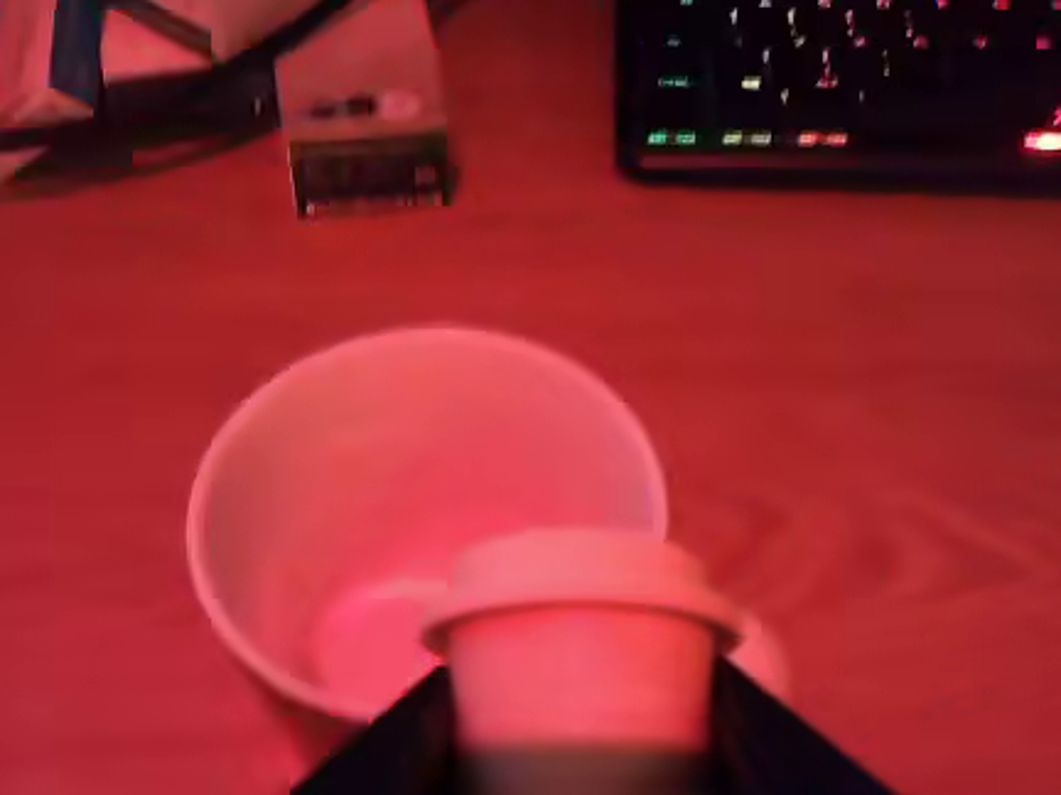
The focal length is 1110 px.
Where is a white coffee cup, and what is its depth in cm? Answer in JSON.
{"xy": [404, 496], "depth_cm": 24.1}
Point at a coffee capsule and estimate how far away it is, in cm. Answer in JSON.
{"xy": [583, 675], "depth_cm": 10.6}
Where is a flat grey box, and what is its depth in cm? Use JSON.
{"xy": [369, 114], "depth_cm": 34.2}
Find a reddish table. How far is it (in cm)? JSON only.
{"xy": [1015, 491], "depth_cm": 29.7}
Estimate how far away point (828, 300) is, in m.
0.341
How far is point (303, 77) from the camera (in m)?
0.352
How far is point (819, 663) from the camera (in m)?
0.264
